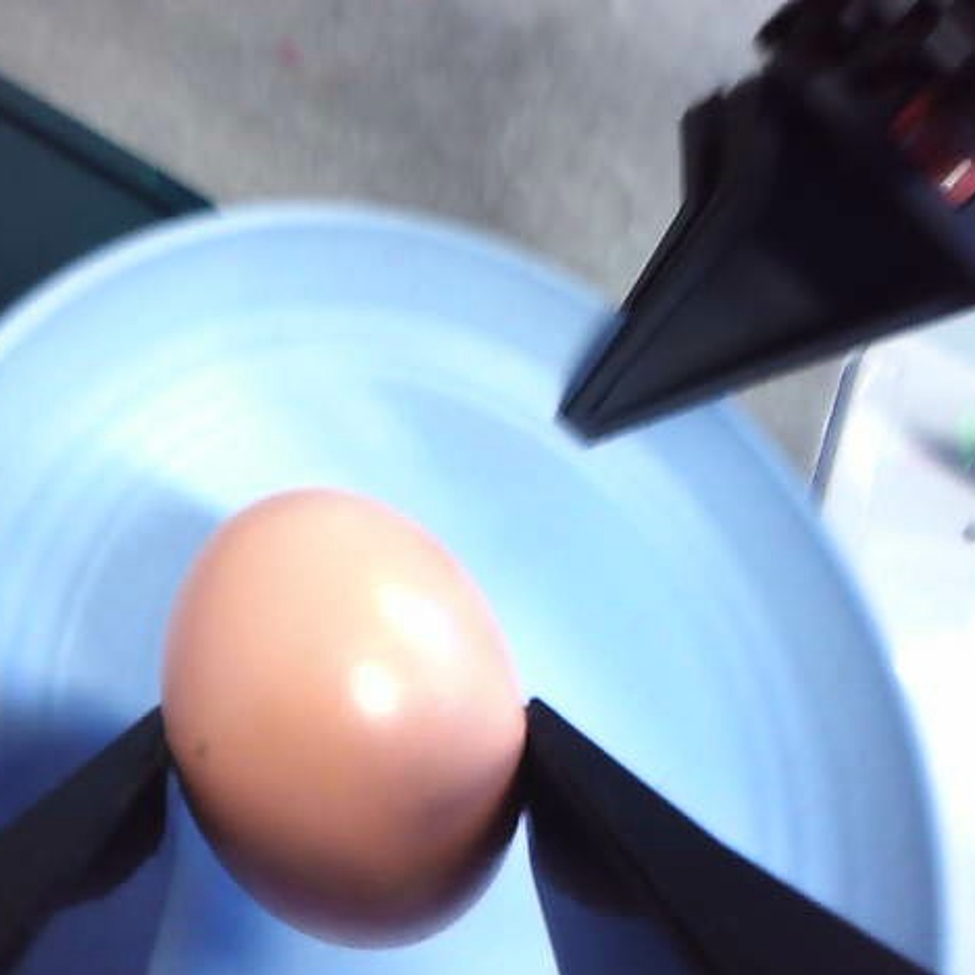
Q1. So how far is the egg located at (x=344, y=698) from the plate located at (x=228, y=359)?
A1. 4.6 in.

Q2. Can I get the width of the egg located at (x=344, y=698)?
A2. 1.7 in.

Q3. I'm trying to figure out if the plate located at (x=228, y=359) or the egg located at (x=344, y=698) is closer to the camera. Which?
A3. The egg.

